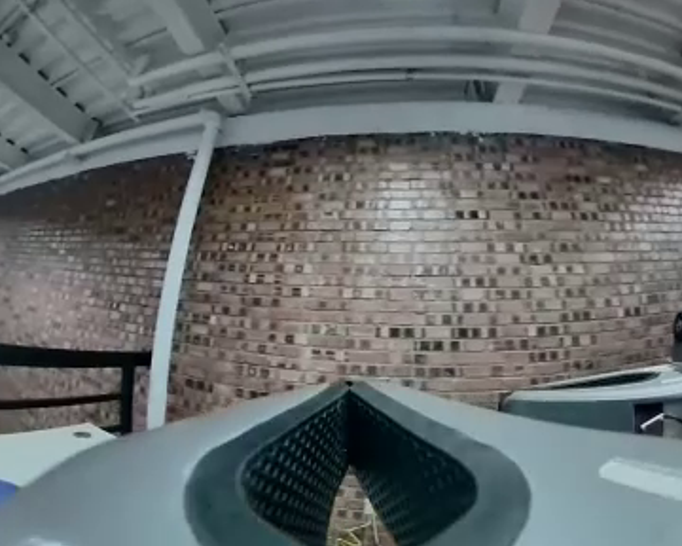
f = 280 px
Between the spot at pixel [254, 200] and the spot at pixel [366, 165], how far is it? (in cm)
It comes to 69.7 cm.
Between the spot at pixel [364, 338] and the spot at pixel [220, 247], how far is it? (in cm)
It comes to 97.4 cm.
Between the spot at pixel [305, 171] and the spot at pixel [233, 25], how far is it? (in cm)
It comes to 112.0 cm.
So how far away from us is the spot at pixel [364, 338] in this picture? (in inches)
Maybe 53.5 in.
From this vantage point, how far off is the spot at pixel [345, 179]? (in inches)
Its depth is about 62.0 in.
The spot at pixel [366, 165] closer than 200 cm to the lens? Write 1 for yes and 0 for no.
1
